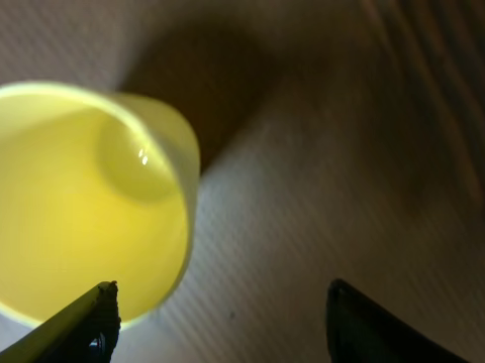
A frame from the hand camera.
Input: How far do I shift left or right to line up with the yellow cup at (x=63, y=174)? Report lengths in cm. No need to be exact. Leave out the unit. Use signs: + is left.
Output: 6
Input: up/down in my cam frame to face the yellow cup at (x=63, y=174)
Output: up
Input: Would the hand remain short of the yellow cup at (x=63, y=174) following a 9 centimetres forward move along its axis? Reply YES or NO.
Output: NO
